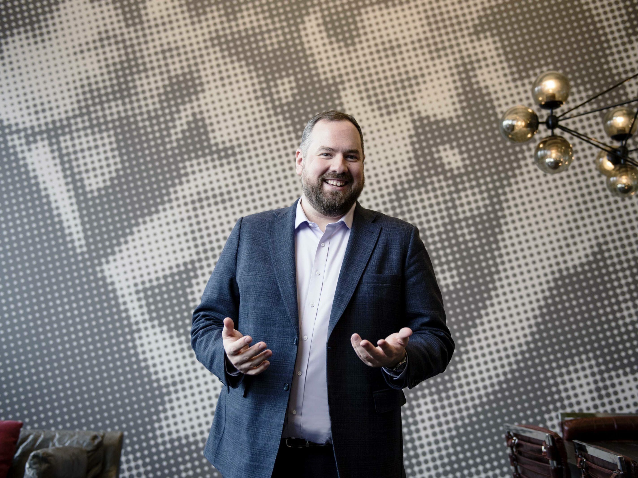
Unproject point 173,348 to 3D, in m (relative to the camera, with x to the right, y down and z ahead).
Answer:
(-1.26, 0.95, 4.77)

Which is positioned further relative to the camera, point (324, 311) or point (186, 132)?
point (186, 132)

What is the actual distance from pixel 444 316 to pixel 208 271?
3.06 m

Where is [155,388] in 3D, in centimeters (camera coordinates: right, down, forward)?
(-140, 128, 473)

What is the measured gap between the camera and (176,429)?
185 inches

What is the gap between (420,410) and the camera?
15.6 feet

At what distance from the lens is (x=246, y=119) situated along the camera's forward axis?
5.02 meters

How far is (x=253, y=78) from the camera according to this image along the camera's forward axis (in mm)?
5063

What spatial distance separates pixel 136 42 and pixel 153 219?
166 centimetres

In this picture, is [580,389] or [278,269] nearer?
[278,269]

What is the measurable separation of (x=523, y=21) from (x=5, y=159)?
4.92 m

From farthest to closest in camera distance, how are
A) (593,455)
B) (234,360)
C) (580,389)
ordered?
(580,389) > (593,455) > (234,360)

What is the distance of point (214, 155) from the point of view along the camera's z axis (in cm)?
497

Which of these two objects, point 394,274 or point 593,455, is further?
point 593,455

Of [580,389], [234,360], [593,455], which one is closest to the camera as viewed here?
[234,360]

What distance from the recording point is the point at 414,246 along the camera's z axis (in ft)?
6.95

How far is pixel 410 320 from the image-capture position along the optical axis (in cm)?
211

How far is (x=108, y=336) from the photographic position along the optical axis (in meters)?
4.77

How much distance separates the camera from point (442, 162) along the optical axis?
16.4ft

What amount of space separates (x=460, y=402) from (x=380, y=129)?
8.29ft

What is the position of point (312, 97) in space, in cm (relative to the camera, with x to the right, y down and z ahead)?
(-6, -130, 505)

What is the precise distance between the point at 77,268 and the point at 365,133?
2843mm

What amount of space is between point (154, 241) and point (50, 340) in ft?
4.03
